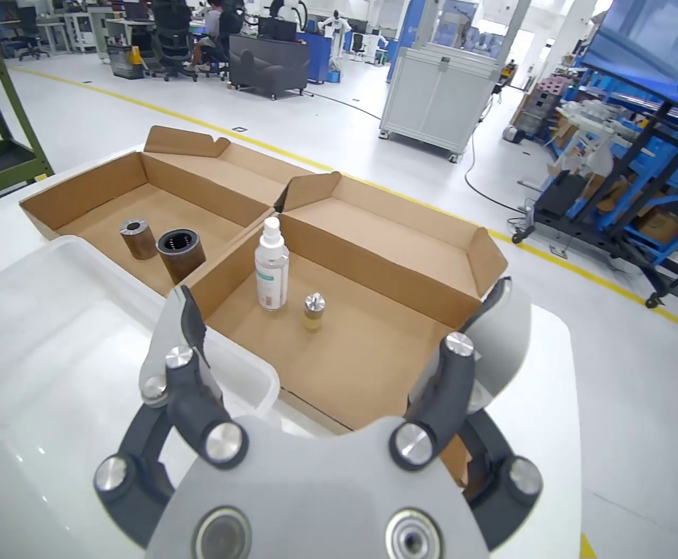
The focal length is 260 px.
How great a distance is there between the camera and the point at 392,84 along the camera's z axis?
2165mm

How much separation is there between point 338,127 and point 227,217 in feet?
8.445

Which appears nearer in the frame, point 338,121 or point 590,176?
point 590,176

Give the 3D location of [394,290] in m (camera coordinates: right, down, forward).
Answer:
(0.099, 0.035, 0.377)

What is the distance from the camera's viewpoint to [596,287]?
1441mm

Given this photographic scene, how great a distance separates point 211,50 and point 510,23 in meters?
3.548

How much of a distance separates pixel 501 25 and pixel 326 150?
1753 mm

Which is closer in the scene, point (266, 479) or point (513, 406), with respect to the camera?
point (266, 479)

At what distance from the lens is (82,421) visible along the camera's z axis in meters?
0.237

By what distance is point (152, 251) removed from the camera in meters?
0.382

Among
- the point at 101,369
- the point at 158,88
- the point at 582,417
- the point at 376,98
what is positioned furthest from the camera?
the point at 376,98

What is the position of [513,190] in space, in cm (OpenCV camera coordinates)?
(169.0, -70.5, 220.8)

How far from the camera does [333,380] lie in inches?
11.63

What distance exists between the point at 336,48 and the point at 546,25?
149.05 inches

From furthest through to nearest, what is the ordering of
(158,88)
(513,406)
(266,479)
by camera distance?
(158,88), (513,406), (266,479)

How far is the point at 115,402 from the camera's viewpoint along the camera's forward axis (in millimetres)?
254

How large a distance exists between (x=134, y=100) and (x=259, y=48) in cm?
143.4

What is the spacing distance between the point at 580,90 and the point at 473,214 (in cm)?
340.2

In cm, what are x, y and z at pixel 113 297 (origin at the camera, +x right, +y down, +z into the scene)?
(-28.2, 4.0, 32.7)

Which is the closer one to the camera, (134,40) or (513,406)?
(513,406)

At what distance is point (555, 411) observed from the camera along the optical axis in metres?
0.299

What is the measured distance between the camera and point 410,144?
2589 millimetres

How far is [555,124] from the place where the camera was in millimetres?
3411
